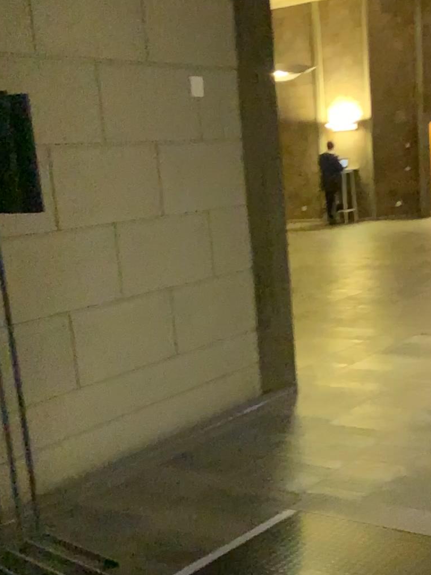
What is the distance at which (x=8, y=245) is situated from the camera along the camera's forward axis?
13.7 ft

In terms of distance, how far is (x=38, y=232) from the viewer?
14.3ft

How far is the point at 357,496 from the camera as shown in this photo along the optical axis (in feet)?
13.0

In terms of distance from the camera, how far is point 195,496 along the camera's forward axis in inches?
164

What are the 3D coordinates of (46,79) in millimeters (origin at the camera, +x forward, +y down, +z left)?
(4401, -976, 790)

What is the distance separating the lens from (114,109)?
15.8 feet

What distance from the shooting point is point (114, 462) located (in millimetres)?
4729

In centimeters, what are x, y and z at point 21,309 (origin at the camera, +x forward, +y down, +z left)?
(428, 10, 90)

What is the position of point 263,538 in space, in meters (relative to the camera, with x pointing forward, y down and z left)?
(3.57, 1.01, -0.19)

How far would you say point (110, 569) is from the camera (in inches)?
137

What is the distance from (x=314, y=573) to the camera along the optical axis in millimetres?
3182

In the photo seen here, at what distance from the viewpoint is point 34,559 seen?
3.55 metres
